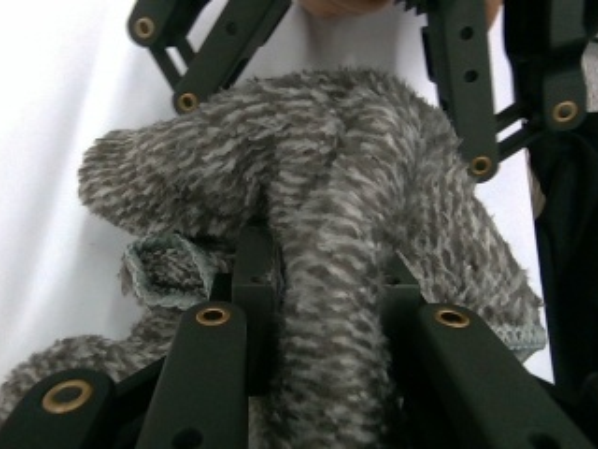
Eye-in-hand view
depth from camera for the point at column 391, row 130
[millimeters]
Somewhere near 79 mm.
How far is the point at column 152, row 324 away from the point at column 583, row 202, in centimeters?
28.2 cm or so.
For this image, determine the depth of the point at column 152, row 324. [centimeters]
About 9.8 cm from the camera.
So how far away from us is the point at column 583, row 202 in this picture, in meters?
Somewhere near 0.272 m.
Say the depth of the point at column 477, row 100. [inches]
4.3 in or so.
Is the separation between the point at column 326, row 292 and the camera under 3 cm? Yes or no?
no
